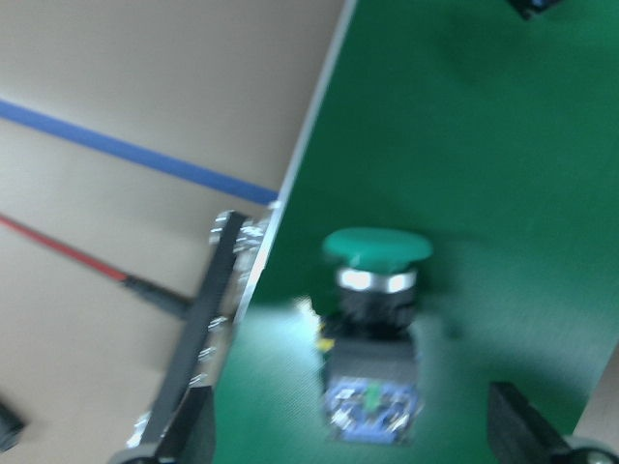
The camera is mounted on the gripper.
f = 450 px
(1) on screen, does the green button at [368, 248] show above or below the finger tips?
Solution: Above
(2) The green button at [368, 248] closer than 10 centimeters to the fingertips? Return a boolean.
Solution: True
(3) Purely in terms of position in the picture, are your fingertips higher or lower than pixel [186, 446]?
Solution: Higher
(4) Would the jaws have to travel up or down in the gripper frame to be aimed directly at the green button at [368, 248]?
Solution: Up
